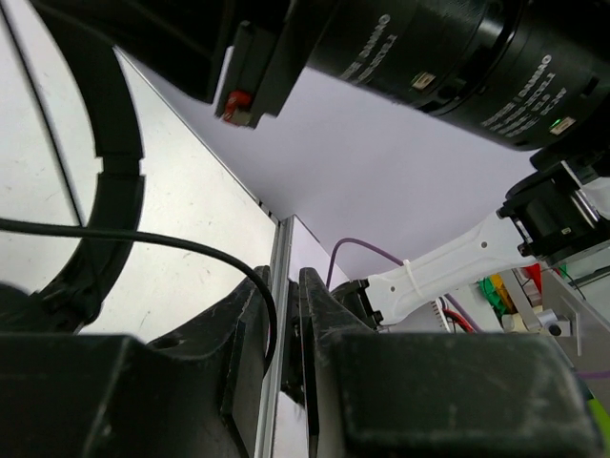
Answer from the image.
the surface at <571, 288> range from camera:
0.816 metres.
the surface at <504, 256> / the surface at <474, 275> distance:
0.040 metres.
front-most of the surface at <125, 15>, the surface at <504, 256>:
The surface at <125, 15>.
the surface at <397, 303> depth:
0.478 metres.
